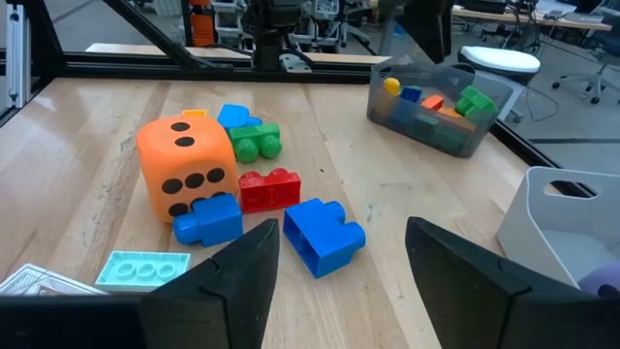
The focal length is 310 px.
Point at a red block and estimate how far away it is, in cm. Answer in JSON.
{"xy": [269, 192], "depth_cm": 32.4}
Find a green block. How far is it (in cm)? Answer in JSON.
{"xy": [255, 140], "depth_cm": 39.5}
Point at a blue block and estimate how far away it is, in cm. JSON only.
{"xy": [325, 240], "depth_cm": 27.2}
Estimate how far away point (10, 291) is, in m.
0.220
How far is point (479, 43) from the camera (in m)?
3.672
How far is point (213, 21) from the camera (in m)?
2.292
